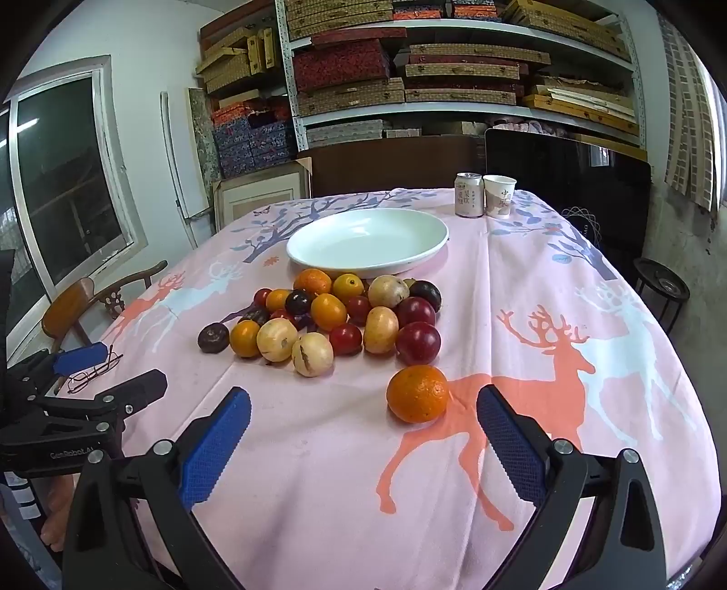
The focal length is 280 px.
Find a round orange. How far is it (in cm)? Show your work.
Location: (417, 394)
Edges: (386, 395), (449, 392)
Apparent size = sqrt((449 - 386)^2 + (395 - 392)^2) = 63 px
Real size ≈ 4.4 cm
Depth = focal length * real size / apparent size = 280 * 4.4 / 63 = 19.6 cm
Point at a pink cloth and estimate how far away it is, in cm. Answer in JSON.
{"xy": [331, 492], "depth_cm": 15.5}
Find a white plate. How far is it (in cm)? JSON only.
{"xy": [367, 242], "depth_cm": 46.3}
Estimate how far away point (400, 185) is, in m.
1.229
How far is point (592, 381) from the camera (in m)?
0.186
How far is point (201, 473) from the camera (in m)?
0.063
